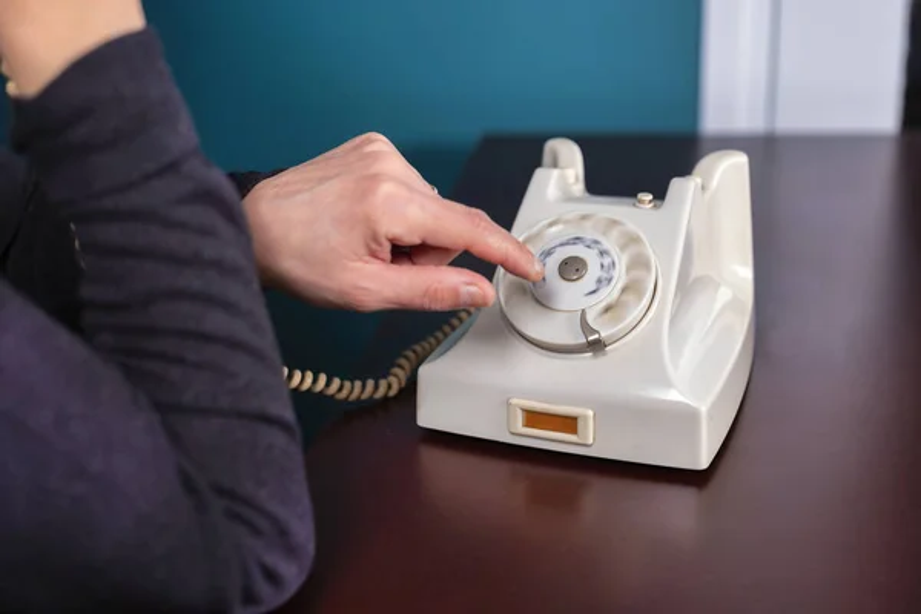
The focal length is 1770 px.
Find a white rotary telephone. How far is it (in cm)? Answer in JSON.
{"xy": [610, 323], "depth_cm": 104.8}
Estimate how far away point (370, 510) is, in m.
0.986
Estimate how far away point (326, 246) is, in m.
1.013
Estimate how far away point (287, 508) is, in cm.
87.2
